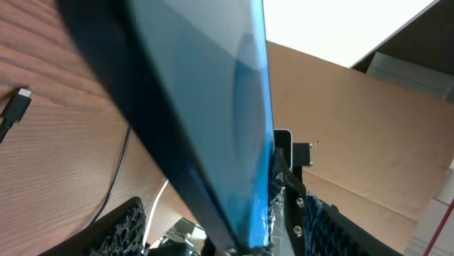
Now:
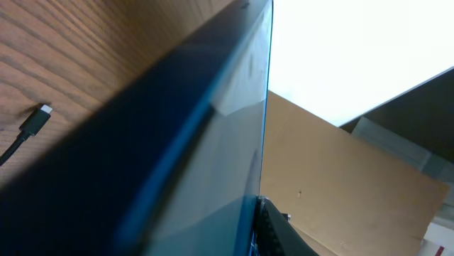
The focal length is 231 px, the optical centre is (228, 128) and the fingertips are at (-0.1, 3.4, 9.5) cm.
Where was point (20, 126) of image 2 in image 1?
[1, 115]
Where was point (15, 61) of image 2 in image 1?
out of view
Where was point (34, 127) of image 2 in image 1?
[16, 114]
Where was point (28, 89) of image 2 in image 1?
out of view
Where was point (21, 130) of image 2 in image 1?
[3, 118]
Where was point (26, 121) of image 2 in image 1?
[6, 109]
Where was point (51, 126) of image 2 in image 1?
[37, 111]
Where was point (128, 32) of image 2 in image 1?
out of view
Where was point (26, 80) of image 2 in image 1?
out of view
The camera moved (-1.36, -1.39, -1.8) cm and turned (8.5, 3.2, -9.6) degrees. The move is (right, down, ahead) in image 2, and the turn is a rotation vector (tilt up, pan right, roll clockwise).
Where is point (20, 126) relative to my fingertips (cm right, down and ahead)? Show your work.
Same point in image 1: (1, 115)
Lens distortion: small
Without the rotation = (1, 115) rotated by (-8.5, -3.2, 9.6) degrees = (-20, 109)
Parallax in x = -20 − 20 = -40 px
Pixels from centre = -20 − 228 = -248 px
Depth = (focal length × move right − pixels from centre × move ahead) ÷ parallax = (231 × (-1.36) − (-248) × (-1.8)) ÷ (-40) = (-314.16 − 446.4) ÷ (-40) = -760.56 ÷ (-40) = 19.0 cm
Right of the camera ≈ -17.4 cm
Down from the camera ≈ -0.1 cm
Offset = (right, down, depth) − fingertips = (-17.4, -0.1, 19.0) − (-0.1, 3.4, 9.5) = (-17.3, -3.5, 9.5) cm
Between the fingers? no
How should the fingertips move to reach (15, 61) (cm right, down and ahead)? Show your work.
Same point in image 1: out of view, so can't triangulate
Depth ≈ 16.9 cm
Right of the camera ≈ -15.8 cm
Down from the camera ≈ -4.9 cm
Offset = (right, down, depth) − fingertips = (-15.8, -4.9, 16.9) − (-0.1, 3.4, 9.5) = (-15.7, -8.3, 7.4) cm
Between the fingers? no
